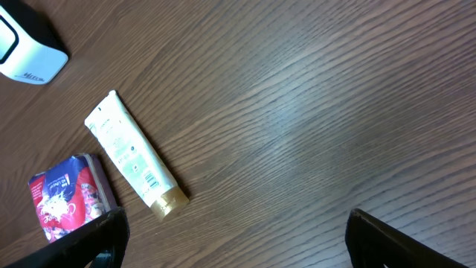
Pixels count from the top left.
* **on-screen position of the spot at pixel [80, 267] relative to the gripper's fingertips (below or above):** below
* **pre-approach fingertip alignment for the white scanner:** left by 318 millimeters; up by 24 millimeters
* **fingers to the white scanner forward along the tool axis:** 315 millimeters
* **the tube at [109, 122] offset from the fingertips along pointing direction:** 267 millimeters
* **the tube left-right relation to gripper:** left
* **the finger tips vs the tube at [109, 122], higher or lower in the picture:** lower
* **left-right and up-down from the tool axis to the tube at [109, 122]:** left by 194 millimeters; down by 67 millimeters
